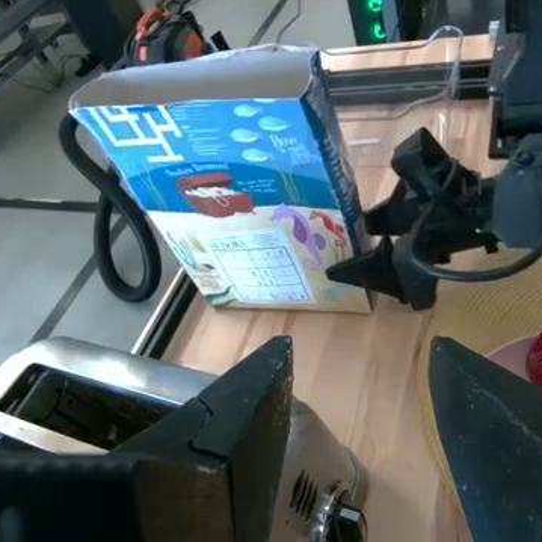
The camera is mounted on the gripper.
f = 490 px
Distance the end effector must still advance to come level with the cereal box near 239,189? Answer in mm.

315

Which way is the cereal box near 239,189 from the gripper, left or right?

left

